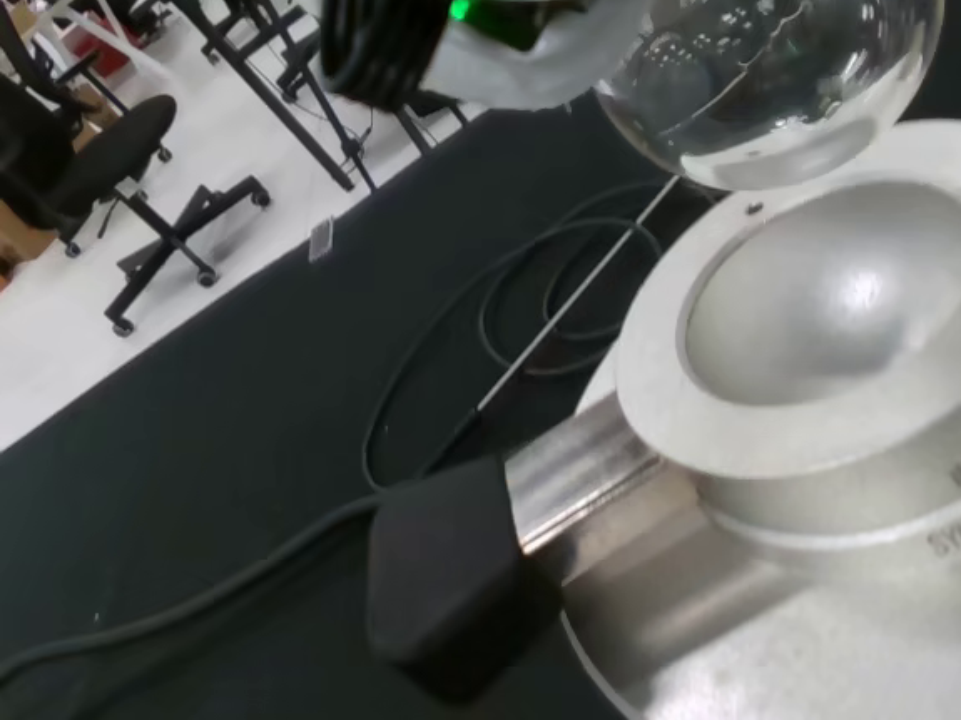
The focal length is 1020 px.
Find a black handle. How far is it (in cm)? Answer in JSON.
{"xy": [453, 578], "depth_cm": 17.7}
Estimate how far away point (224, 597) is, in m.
0.46
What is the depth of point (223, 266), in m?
3.09
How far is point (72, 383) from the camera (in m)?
3.22
